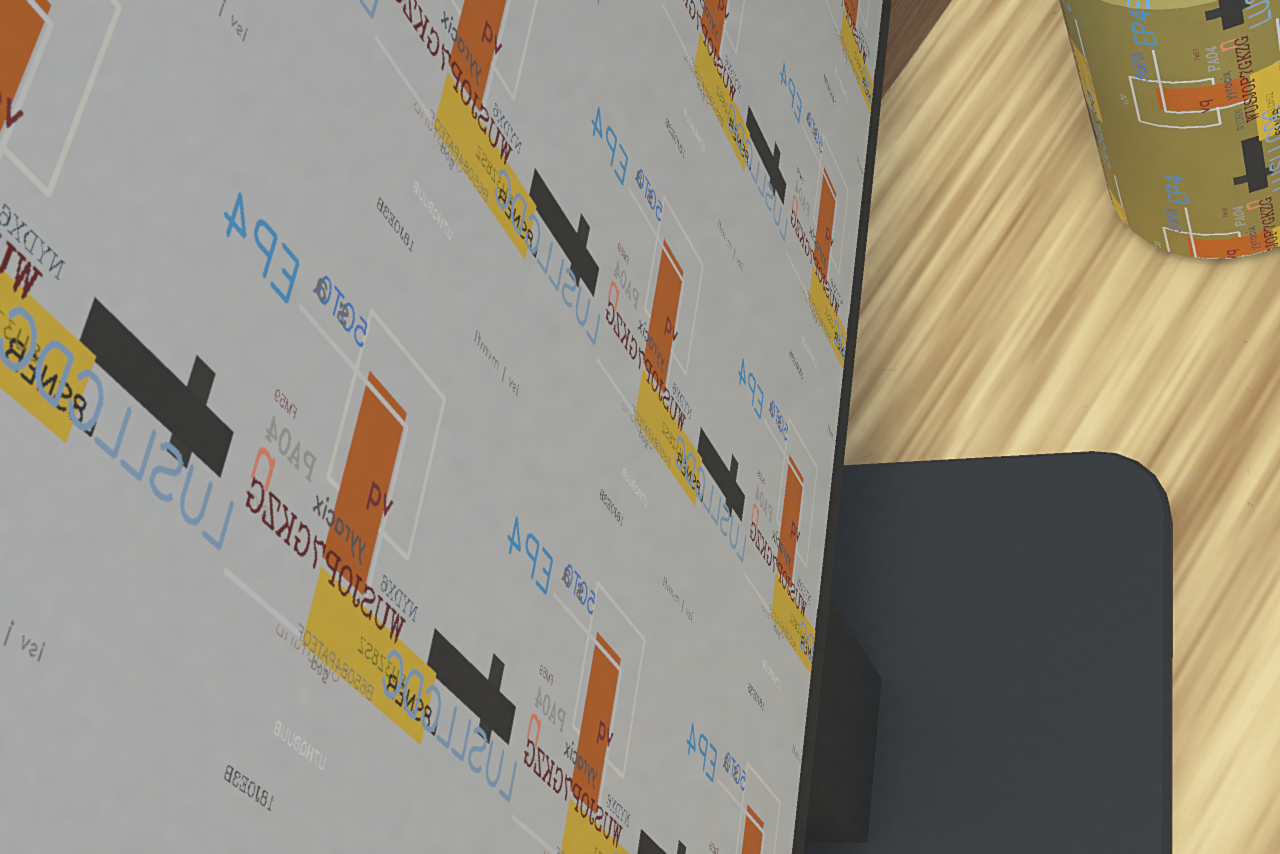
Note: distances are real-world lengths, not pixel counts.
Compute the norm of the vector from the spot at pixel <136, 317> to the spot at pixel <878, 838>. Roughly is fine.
approx. 39cm
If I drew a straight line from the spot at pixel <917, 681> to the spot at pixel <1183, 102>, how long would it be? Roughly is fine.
approx. 20cm
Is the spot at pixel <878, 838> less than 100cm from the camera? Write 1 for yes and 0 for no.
1
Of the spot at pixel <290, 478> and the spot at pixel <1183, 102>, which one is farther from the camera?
the spot at pixel <1183, 102>
